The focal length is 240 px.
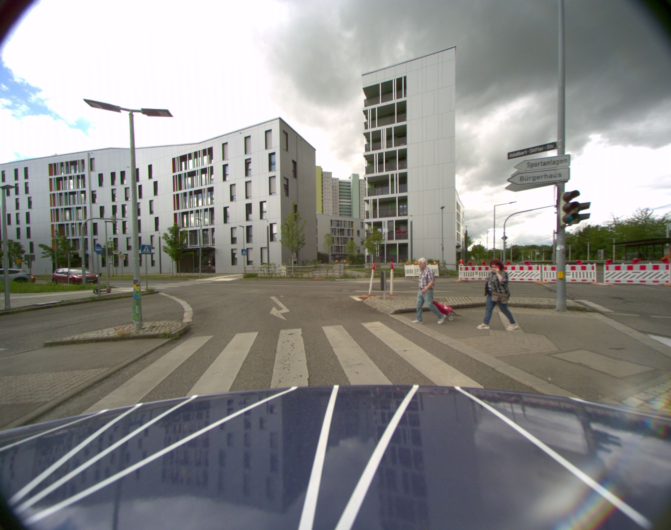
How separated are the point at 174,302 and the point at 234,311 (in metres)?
4.71

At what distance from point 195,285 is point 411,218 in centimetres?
2320

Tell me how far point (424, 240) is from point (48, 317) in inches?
1123

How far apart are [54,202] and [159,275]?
34416 millimetres

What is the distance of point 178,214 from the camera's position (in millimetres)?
35210

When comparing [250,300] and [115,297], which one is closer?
[250,300]

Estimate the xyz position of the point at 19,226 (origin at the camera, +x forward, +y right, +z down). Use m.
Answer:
(45.58, -61.46, -8.03)

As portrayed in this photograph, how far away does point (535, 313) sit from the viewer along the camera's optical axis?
6.87m

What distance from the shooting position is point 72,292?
15912 millimetres

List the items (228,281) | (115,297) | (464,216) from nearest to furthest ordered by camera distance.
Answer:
(115,297)
(228,281)
(464,216)

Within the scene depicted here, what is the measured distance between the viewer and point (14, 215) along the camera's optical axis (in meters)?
45.7

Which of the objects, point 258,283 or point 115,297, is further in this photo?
point 258,283

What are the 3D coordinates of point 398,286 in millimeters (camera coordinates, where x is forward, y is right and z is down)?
(15123, 3977, 1217)

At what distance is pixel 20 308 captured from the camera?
10470mm

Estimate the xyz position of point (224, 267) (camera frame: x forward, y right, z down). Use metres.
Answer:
(31.78, -15.14, -0.06)

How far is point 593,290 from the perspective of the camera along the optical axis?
1140 centimetres

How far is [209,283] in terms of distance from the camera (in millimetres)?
20532

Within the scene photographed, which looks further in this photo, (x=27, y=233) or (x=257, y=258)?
(x=27, y=233)

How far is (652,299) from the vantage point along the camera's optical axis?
29.3 ft

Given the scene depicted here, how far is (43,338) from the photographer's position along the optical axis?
6.17 meters

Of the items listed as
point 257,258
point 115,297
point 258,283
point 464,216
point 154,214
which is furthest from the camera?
point 464,216

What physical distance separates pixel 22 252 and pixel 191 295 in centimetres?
4996

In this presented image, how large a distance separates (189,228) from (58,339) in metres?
32.5
